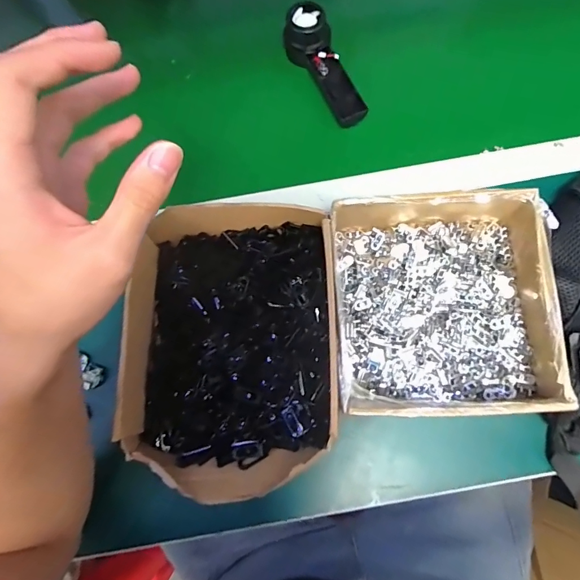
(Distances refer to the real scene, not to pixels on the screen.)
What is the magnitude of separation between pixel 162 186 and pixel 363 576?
49.2 cm

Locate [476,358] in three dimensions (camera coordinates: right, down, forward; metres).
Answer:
(0.184, 0.066, 0.382)

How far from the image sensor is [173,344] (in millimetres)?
410

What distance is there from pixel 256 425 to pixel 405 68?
1.195 m

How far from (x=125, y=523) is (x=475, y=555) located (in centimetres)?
41.1

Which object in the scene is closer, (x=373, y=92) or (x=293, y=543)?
(x=293, y=543)

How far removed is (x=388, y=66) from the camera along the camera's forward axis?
1.184 metres

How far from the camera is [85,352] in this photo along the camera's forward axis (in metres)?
0.434

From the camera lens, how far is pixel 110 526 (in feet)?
1.310

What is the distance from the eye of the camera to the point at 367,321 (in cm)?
39.9

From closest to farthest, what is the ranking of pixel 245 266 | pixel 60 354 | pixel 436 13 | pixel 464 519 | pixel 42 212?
pixel 42 212 < pixel 60 354 < pixel 245 266 < pixel 464 519 < pixel 436 13

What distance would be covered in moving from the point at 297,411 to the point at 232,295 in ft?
0.437

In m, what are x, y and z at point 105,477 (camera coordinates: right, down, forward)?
(-0.184, 0.188, 0.421)

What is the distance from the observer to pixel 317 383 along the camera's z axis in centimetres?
38.5

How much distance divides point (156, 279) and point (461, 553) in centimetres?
49.6

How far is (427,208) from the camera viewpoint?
0.395 metres

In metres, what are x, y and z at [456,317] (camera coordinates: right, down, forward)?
(0.169, 0.027, 0.395)

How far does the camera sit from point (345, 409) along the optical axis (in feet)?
1.091

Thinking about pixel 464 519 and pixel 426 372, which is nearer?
pixel 426 372

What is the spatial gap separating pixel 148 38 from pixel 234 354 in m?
0.721

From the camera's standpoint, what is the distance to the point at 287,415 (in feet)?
1.253

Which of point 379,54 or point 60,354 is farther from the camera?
point 379,54

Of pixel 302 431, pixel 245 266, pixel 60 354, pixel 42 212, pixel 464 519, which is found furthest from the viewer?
pixel 464 519
